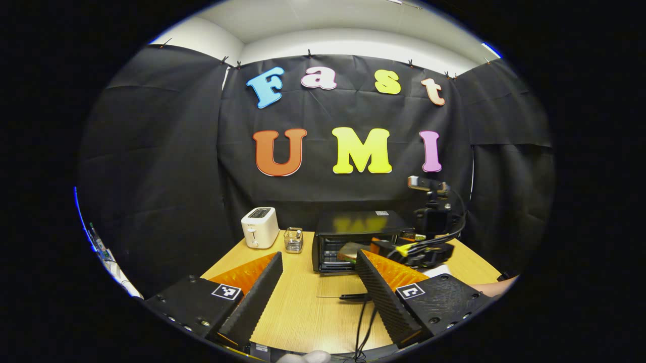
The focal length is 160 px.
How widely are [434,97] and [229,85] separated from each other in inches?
53.25

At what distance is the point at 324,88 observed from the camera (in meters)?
0.757

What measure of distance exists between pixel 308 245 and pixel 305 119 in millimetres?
708

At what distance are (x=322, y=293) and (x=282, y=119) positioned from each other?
2.935 feet

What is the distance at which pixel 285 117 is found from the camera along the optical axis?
784mm

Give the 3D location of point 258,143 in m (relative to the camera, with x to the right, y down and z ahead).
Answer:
(-0.341, -0.257, 0.799)

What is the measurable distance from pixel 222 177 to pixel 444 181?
1.337m

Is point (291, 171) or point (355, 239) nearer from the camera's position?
point (355, 239)

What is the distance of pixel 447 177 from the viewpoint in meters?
0.773

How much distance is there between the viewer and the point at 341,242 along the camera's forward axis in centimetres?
58.9

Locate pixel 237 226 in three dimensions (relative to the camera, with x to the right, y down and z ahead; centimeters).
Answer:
(-51.8, 28.9, 87.7)

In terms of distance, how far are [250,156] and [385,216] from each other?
0.741 m

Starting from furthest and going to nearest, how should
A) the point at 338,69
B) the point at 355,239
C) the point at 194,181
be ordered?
the point at 338,69, the point at 194,181, the point at 355,239

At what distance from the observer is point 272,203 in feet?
2.737

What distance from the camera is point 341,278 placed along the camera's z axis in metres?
0.437

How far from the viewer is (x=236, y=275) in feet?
0.291

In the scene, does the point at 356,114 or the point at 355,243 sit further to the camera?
the point at 356,114

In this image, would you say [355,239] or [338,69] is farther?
[338,69]

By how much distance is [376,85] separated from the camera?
0.748m

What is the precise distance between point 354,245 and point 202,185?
0.789 metres

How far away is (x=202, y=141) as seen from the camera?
642 mm

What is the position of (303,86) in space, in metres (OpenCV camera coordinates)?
(-0.104, -0.645, 0.752)

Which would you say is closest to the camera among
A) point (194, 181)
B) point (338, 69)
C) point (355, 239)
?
point (355, 239)
